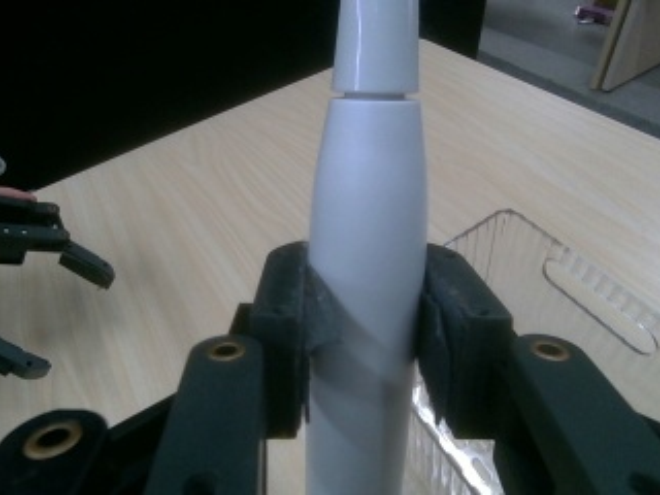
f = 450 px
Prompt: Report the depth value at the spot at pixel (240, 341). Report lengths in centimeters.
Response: 7 centimetres

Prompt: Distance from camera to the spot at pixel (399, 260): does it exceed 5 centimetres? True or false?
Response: true

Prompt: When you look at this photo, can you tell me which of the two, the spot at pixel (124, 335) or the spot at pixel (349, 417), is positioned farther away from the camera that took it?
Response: the spot at pixel (124, 335)

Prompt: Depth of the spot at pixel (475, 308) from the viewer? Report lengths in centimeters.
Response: 7 centimetres

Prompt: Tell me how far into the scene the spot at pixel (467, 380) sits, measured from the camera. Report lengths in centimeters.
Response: 7 centimetres

